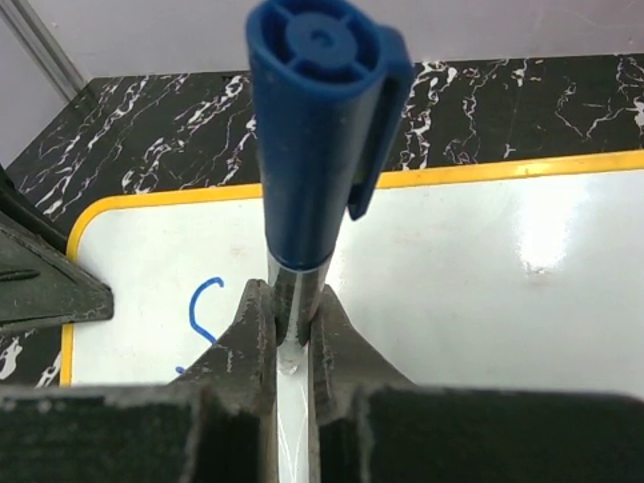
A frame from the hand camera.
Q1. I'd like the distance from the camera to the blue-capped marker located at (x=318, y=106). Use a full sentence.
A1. In camera coordinates, the blue-capped marker located at (x=318, y=106) has a depth of 46 millimeters.

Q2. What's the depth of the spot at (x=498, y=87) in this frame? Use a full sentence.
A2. The spot at (x=498, y=87) is at a depth of 482 millimeters.

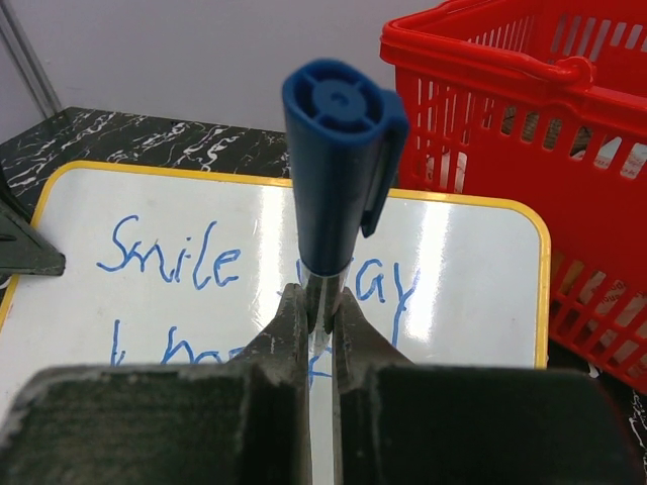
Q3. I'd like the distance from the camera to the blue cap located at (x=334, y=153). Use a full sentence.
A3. In camera coordinates, the blue cap located at (x=334, y=153) has a depth of 47 millimeters.

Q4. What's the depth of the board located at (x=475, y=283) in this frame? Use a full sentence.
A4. The board located at (x=475, y=283) is at a depth of 224 millimeters.

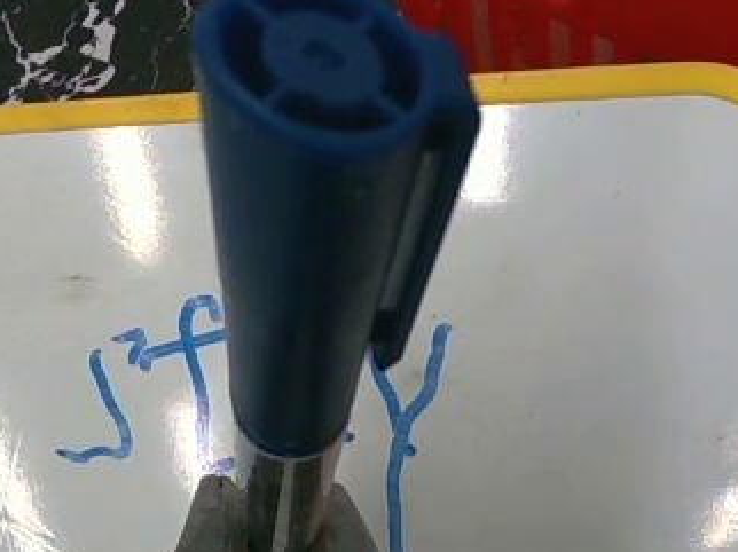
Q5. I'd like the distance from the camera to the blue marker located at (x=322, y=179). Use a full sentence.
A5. In camera coordinates, the blue marker located at (x=322, y=179) has a depth of 48 millimeters.

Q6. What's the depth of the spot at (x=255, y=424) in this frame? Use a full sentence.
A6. The spot at (x=255, y=424) is at a depth of 76 millimeters.

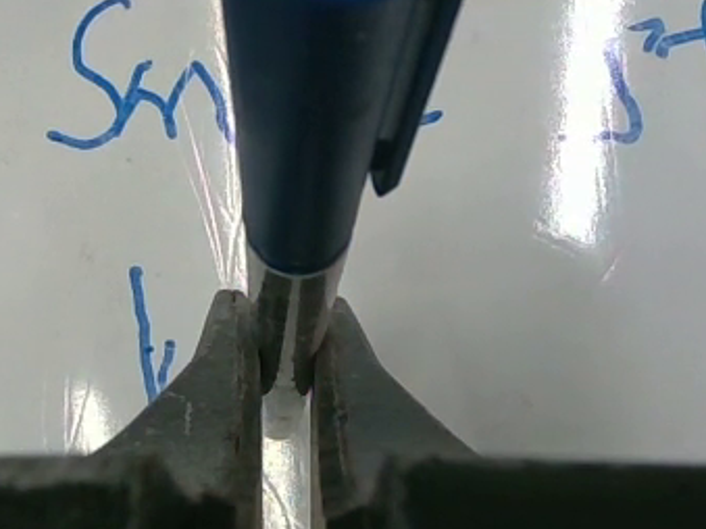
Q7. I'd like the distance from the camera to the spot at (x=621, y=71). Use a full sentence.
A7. In camera coordinates, the spot at (x=621, y=71) has a depth of 187 millimeters.

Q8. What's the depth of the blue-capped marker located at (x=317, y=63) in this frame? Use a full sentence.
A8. The blue-capped marker located at (x=317, y=63) is at a depth of 52 millimeters.

